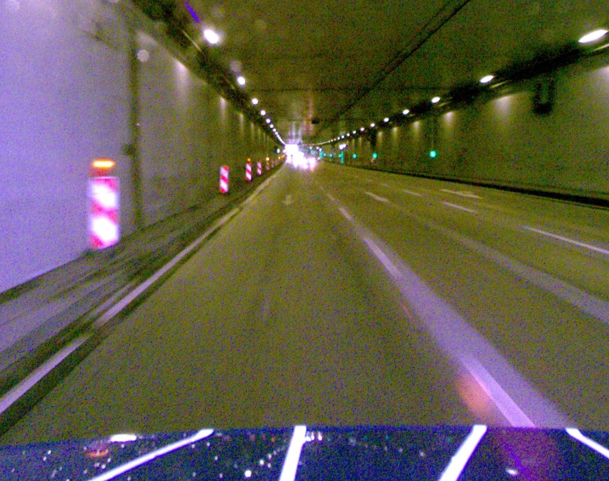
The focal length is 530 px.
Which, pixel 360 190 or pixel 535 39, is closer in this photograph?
pixel 535 39

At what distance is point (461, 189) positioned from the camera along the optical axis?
20484 mm

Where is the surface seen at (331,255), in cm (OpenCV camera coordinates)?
(41, 21, 885)

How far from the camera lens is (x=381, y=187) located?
24.2 metres

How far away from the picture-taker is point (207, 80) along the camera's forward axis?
18.1 meters

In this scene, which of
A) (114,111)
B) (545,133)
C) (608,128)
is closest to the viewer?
(114,111)

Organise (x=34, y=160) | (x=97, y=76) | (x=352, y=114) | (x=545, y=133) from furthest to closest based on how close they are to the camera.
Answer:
1. (x=352, y=114)
2. (x=545, y=133)
3. (x=97, y=76)
4. (x=34, y=160)

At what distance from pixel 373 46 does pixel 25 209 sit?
506 inches

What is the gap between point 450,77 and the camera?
957 inches

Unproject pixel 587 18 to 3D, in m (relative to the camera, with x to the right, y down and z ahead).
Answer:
(7.63, -5.97, 13.70)

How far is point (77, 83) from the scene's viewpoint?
750 cm

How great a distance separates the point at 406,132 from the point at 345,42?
1180 inches

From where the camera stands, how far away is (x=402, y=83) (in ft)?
84.3

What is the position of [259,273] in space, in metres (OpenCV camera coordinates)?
(-0.68, 0.45, 7.88)

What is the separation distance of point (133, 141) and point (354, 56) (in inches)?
409

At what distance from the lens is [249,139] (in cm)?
3456

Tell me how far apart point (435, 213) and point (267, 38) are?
6694mm

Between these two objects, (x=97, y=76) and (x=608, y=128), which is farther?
(x=608, y=128)

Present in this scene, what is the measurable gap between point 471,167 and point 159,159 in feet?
67.8

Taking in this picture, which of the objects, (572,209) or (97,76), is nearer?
(97,76)

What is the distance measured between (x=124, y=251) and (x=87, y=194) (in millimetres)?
1380

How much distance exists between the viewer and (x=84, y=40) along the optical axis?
24.8 feet

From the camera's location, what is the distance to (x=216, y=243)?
10.6 metres
